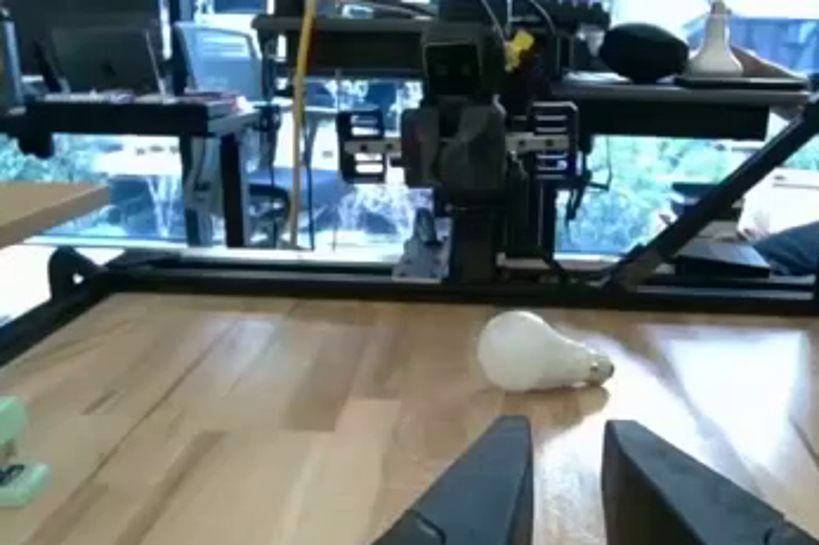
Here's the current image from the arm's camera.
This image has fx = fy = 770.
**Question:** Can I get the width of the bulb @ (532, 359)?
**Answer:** 4.8 cm

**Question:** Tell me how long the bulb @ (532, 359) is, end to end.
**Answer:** 8.8 cm

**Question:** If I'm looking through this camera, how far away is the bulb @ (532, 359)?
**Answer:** 54.7 cm

